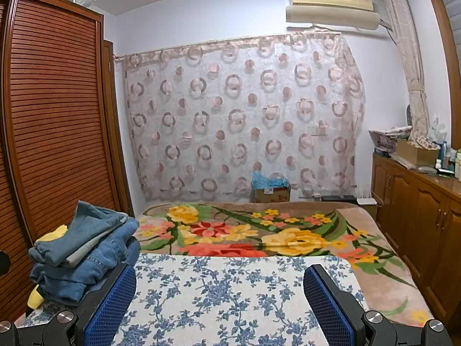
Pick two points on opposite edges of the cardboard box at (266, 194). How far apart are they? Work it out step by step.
Actual size ≈ 29.6 cm
Endpoints: (254, 196), (289, 193)
Apparent size = √((289 − 254)² + (196 − 193)²) = 35 px
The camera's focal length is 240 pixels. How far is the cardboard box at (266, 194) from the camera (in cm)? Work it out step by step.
Depth = focal length × actual size ÷ apparent size = 240 × 29.6 ÷ 35 = 203.0 cm
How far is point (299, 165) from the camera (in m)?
2.10
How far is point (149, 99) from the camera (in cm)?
217.1
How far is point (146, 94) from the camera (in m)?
2.16
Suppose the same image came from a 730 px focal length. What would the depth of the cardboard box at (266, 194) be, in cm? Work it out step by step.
Depth = focal length × actual size ÷ apparent size = 730 × 29.6 ÷ 35 = 617.4 cm
